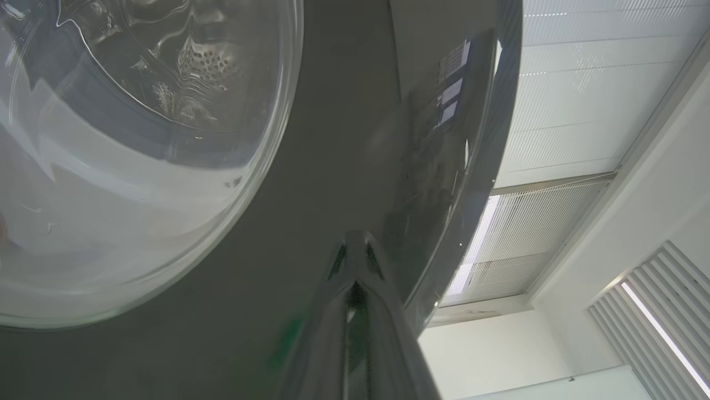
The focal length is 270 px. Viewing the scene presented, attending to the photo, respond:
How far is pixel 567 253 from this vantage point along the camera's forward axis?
216.8cm

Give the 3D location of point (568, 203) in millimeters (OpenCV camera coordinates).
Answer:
(1550, 72, 1891)

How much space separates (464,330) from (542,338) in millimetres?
666

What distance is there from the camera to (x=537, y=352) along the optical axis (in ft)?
7.266

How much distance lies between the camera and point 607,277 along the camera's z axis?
1.911m

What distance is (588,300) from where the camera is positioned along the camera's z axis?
2054 mm

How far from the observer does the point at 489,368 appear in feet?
7.036

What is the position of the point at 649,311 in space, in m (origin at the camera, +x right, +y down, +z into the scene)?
(1.968, 0.781, 1.659)

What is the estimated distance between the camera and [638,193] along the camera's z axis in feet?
5.470

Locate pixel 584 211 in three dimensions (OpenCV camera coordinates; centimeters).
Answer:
(175.2, 13.8, 197.7)

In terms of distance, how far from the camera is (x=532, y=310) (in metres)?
2.485

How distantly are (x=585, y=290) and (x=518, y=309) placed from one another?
0.606 metres

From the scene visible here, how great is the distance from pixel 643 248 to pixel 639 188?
0.393m

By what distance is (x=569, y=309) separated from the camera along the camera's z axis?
2210 millimetres

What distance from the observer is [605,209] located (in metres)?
1.860

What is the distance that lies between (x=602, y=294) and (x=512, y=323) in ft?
2.487

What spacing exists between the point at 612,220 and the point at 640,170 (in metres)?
0.395

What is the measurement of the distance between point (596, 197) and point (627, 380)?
1.225 meters
